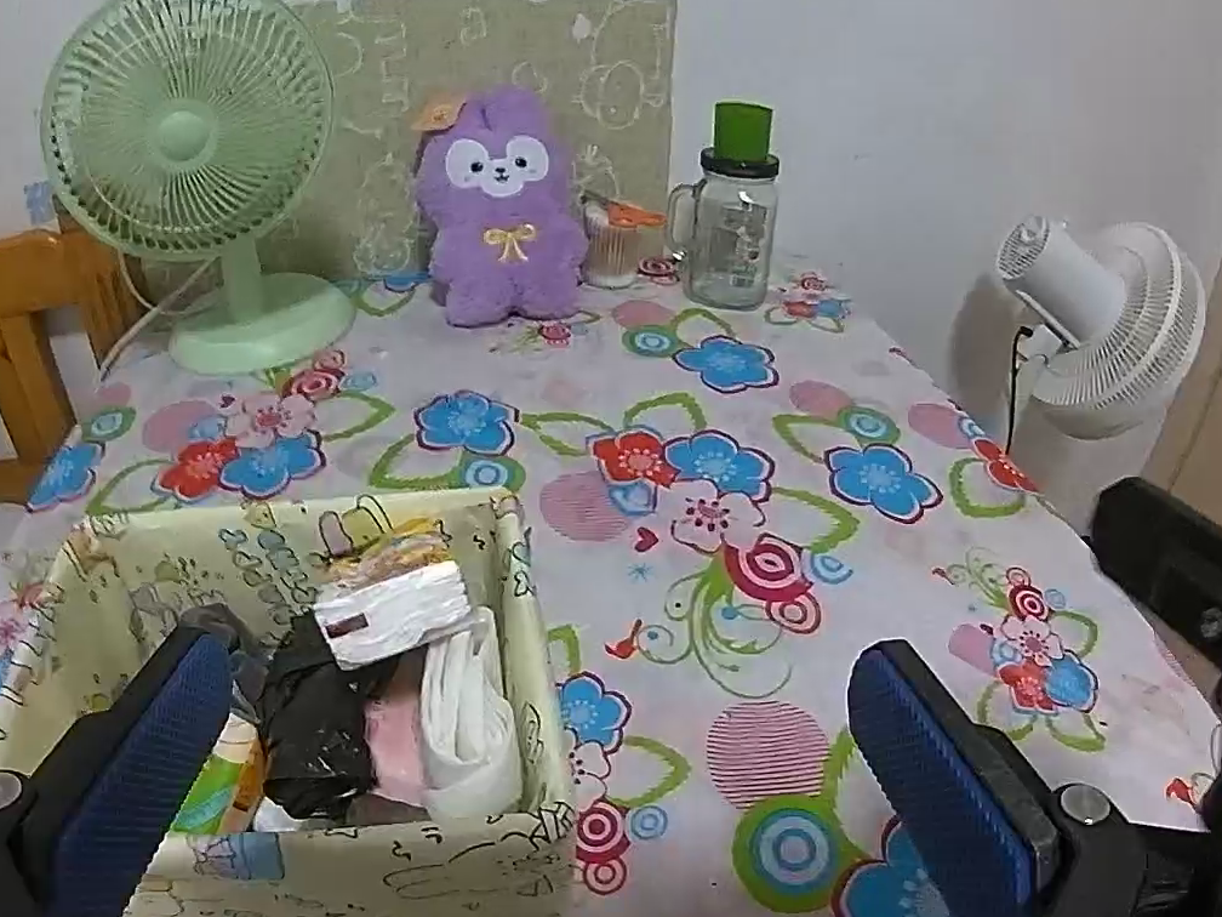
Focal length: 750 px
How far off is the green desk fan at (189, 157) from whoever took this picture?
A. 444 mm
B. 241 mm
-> A. 444 mm
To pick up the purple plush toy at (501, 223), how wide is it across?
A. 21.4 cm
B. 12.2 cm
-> B. 12.2 cm
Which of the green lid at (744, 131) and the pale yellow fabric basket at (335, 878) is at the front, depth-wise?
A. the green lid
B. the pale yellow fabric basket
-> B. the pale yellow fabric basket
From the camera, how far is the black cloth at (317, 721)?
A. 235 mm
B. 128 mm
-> A. 235 mm
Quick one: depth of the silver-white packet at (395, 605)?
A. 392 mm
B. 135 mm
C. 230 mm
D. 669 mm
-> C. 230 mm
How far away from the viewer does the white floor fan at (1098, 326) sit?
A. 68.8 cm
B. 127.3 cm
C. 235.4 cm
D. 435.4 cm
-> A. 68.8 cm
